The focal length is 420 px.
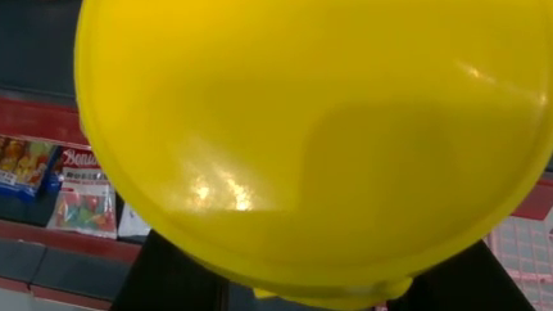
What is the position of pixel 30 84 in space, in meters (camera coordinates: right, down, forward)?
(-0.225, -0.065, 0.382)

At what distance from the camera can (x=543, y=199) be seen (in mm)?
342

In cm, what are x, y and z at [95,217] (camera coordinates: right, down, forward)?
(-31.6, 11.0, 74.4)

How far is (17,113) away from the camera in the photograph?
378 mm

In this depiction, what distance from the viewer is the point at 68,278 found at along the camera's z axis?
3.643 feet

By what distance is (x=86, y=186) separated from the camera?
2.469 ft

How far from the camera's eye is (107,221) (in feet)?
2.438

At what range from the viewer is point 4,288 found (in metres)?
1.135

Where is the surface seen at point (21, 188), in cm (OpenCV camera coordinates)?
(-45.7, 5.9, 75.6)

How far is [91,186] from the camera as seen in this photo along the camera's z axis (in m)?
0.752

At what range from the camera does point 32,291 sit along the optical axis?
1.113 m

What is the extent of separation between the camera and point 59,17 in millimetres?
427
